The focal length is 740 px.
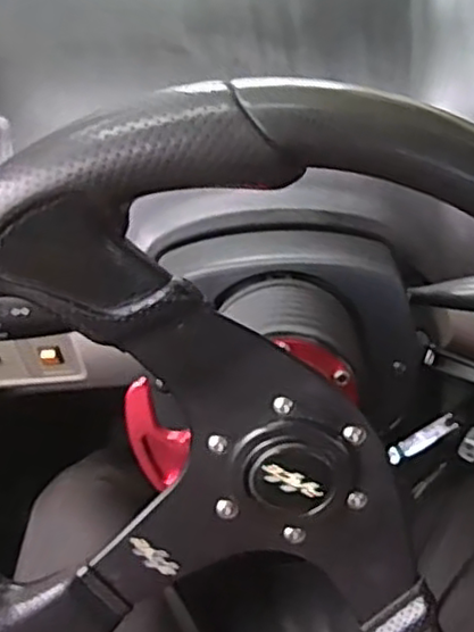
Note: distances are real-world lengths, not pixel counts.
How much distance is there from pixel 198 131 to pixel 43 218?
6.2 centimetres

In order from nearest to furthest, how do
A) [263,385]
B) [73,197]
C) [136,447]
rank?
[73,197] → [263,385] → [136,447]

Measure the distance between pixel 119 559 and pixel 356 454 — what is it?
0.12 meters

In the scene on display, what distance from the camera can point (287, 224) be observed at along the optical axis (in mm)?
520

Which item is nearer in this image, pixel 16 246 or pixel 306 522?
pixel 16 246

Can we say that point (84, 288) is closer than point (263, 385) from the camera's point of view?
Yes

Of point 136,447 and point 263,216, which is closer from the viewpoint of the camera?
point 136,447

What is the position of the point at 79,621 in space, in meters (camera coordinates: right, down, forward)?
(-0.071, 0.141, 0.355)

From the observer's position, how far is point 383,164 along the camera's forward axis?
25.7 cm

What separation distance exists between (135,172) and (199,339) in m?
0.08

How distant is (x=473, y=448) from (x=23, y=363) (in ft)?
1.13

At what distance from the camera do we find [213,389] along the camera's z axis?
326mm

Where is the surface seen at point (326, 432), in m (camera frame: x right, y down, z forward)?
(0.041, 0.053, 0.334)

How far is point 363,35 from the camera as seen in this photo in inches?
21.65

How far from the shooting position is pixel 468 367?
0.50 metres

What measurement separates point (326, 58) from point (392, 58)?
48mm

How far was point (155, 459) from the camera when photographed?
40.1cm

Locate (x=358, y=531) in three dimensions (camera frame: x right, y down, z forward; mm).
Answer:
(59, 103, 348)

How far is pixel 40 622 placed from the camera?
35.1cm

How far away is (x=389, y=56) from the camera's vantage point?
0.54 m

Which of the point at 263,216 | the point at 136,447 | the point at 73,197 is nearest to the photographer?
the point at 73,197

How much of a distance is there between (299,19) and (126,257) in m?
0.35

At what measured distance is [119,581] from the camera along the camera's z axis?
35.6 centimetres
